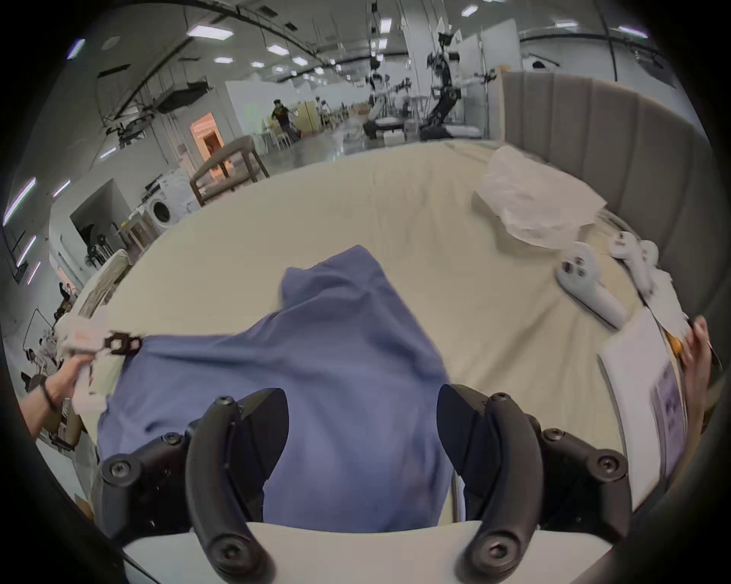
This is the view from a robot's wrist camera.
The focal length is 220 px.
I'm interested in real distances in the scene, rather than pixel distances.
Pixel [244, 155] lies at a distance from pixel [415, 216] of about 165.5 cm.
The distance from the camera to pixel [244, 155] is 127.8 cm.
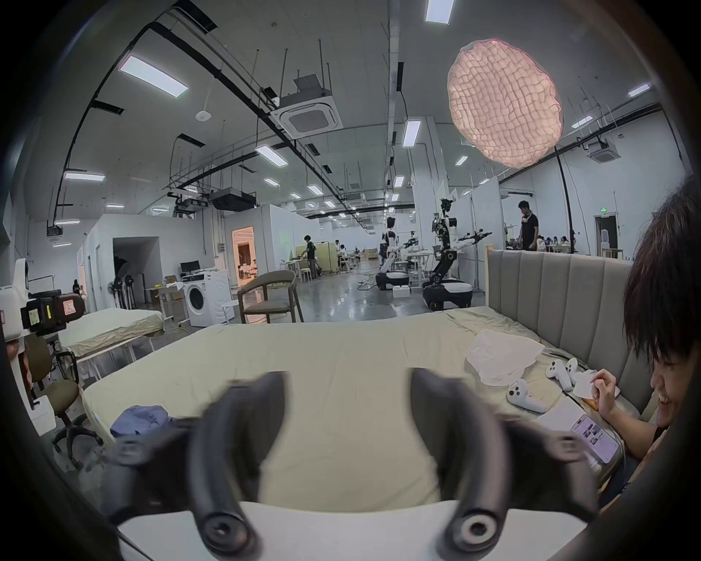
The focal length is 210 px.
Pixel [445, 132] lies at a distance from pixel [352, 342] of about 794.2 cm.
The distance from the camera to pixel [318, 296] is 474.3 cm.
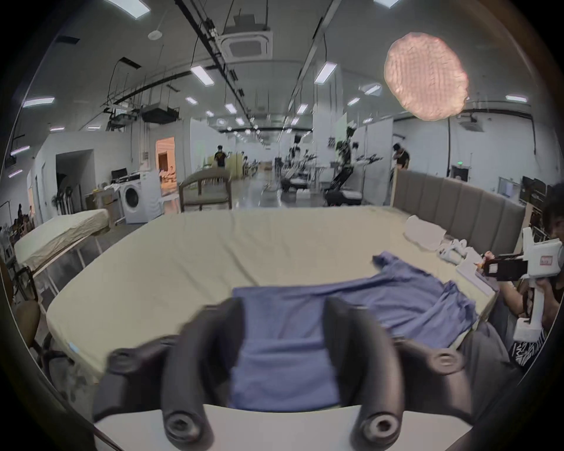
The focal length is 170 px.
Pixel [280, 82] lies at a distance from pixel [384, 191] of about 691.5 cm.
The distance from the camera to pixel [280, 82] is 577.0 cm.
